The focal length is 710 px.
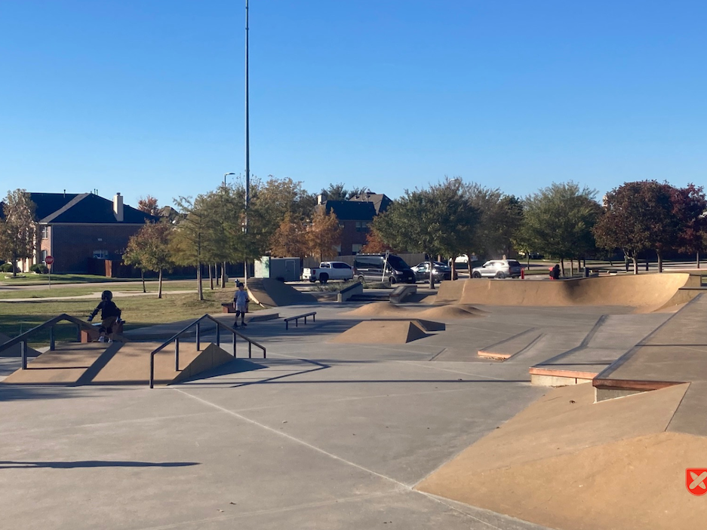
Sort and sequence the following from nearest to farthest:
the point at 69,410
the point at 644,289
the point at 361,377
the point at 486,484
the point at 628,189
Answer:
the point at 486,484 < the point at 69,410 < the point at 361,377 < the point at 644,289 < the point at 628,189

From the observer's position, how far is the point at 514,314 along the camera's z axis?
25.9m

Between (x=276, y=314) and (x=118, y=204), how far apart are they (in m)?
52.4

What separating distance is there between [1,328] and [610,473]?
21.7 m

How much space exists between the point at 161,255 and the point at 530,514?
1358 inches

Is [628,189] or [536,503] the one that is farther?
[628,189]

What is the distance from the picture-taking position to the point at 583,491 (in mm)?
5570

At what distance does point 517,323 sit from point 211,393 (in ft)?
46.4

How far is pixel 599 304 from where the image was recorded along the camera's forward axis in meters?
30.4

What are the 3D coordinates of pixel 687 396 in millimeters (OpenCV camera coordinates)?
(3058, 1212, 6631)

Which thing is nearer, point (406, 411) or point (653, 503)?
point (653, 503)

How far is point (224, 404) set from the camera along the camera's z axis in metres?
9.84

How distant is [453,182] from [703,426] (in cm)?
4063

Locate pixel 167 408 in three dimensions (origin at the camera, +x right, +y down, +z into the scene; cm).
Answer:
(-251, 194, 954)

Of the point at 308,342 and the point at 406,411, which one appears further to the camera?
the point at 308,342

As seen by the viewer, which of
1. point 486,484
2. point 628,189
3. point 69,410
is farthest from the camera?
point 628,189

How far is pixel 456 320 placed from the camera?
2345cm

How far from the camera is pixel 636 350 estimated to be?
9711 millimetres

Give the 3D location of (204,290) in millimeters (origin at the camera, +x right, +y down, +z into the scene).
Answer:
(-8697, 1493, 41153)

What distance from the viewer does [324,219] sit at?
68509 mm

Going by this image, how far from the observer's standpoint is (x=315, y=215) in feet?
227

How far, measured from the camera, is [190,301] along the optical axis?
3272 cm

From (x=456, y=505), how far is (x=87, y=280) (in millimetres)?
57985
